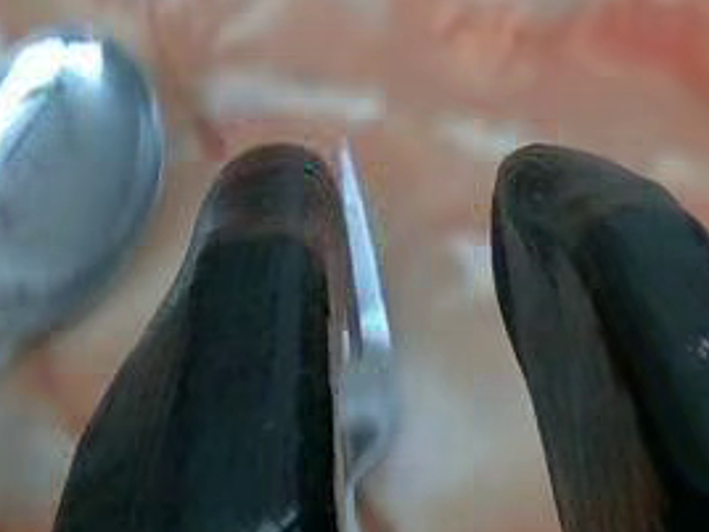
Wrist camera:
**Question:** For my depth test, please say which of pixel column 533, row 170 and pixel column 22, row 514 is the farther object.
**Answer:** pixel column 22, row 514

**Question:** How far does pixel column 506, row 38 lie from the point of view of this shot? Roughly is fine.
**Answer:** 22 cm

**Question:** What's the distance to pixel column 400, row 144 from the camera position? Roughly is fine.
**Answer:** 20 cm

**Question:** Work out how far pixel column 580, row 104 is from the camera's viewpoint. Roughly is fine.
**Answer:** 20 cm

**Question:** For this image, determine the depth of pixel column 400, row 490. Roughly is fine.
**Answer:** 16 cm

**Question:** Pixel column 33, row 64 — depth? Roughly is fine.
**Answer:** 19 cm

